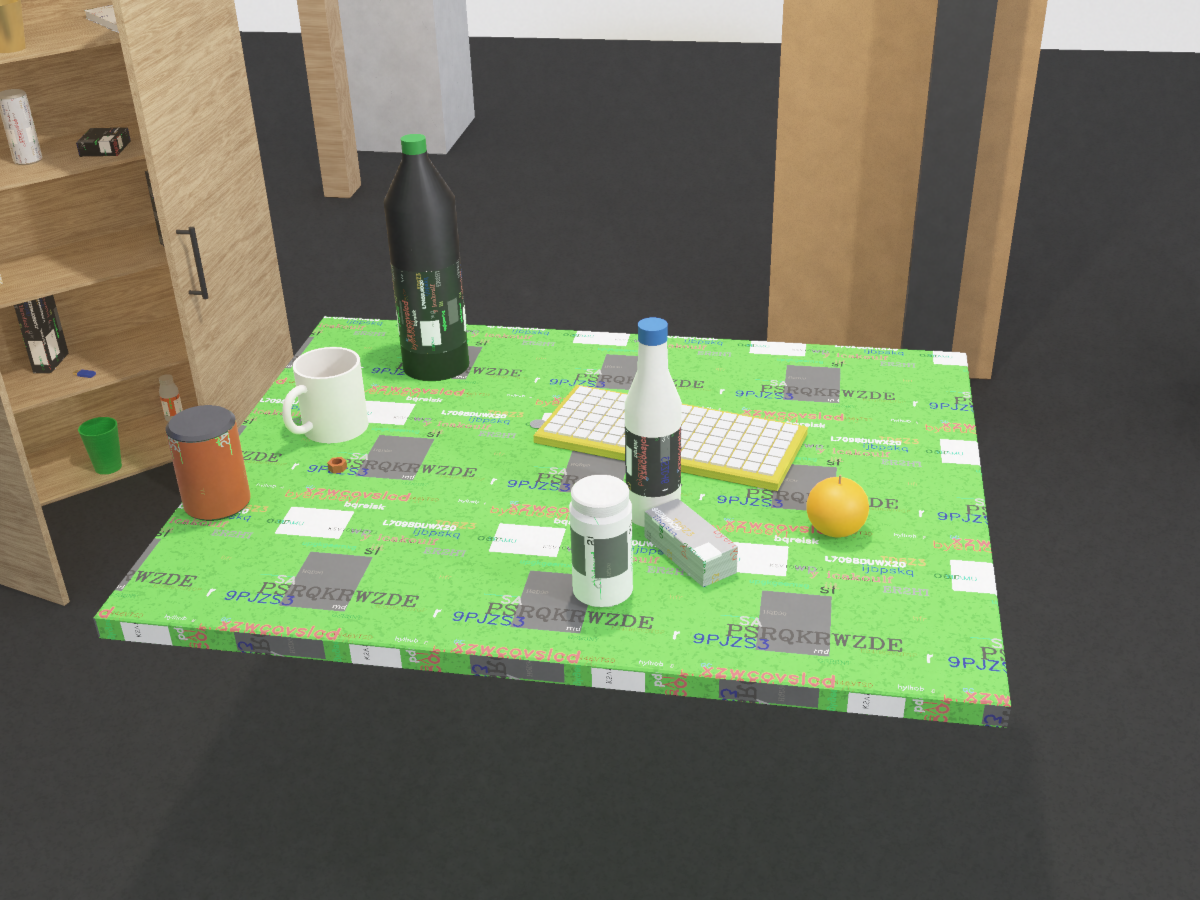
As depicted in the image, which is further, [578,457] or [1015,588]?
[1015,588]

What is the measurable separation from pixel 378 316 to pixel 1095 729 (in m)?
2.085

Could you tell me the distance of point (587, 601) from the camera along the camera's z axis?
1.322m

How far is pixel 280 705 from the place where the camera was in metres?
2.248

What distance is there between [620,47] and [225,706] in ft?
13.210

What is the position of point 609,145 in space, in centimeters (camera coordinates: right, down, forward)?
(3.3, -104.5, 456.8)

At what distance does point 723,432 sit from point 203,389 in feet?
4.375

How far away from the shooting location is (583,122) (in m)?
4.781

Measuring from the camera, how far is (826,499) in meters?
1.388

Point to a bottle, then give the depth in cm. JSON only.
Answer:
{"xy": [652, 425], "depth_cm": 137.4}

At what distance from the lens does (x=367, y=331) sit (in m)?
1.857

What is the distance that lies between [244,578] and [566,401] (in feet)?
1.526

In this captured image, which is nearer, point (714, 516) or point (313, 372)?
point (714, 516)

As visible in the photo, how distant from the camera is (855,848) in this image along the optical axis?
1.959 meters

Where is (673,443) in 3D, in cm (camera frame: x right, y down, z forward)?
(7.7, -0.7, 139.5)

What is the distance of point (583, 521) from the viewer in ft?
4.173

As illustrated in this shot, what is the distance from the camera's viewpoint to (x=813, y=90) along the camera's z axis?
2838mm

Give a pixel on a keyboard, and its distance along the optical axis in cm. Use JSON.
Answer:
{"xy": [703, 438], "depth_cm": 156.3}

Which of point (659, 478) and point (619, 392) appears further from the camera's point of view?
point (619, 392)
